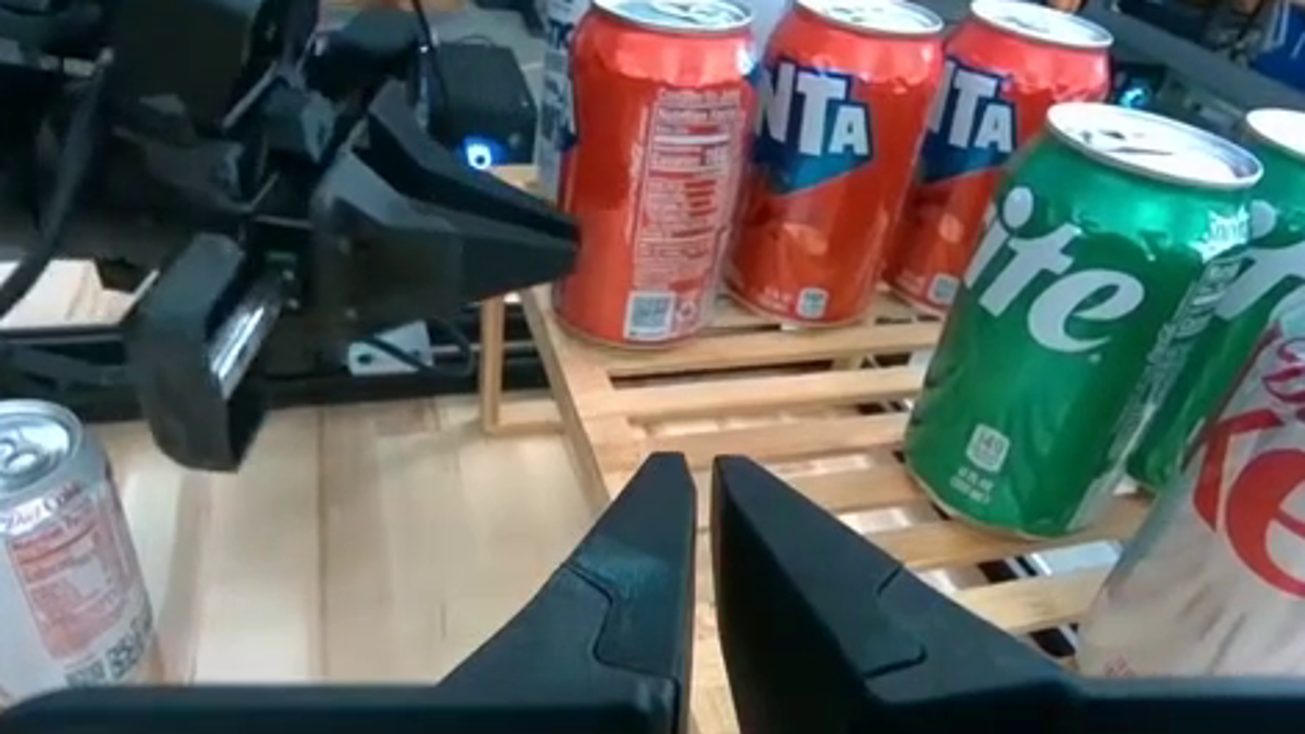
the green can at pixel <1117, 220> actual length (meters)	0.125
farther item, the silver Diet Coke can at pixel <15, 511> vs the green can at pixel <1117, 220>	silver Diet Coke can
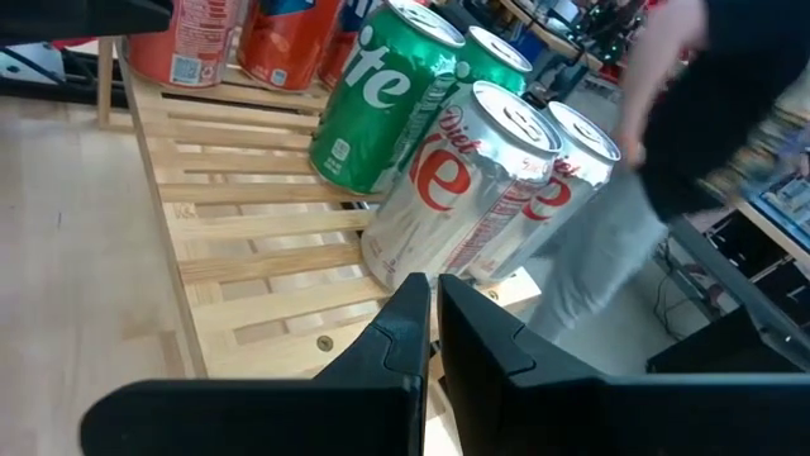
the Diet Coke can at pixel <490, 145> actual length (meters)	0.128
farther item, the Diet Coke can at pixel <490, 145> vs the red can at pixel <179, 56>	red can
